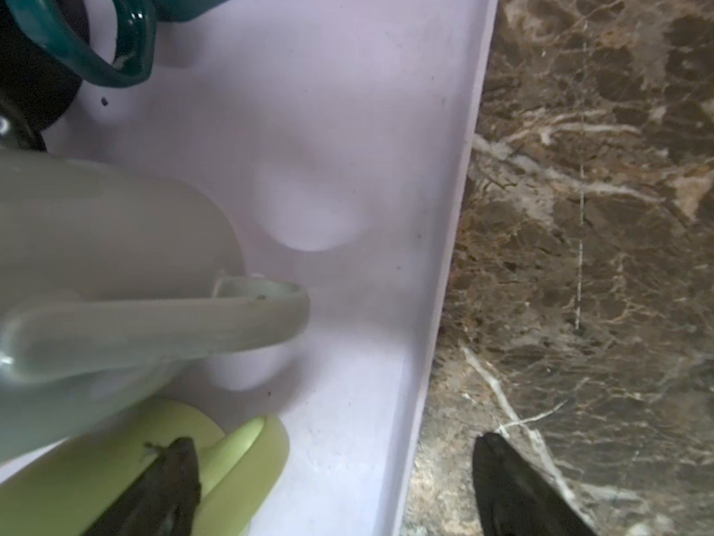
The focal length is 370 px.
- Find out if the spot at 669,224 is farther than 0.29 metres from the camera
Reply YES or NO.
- NO
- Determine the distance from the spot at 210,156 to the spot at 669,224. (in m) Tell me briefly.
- 0.180 metres
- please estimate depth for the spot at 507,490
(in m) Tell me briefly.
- Depth: 0.079 metres.
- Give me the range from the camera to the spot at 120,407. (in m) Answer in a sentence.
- The camera is 0.099 metres from the spot at 120,407.
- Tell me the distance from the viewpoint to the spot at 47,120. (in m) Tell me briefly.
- About 0.152 metres.
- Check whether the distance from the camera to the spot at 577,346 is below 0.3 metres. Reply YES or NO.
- YES
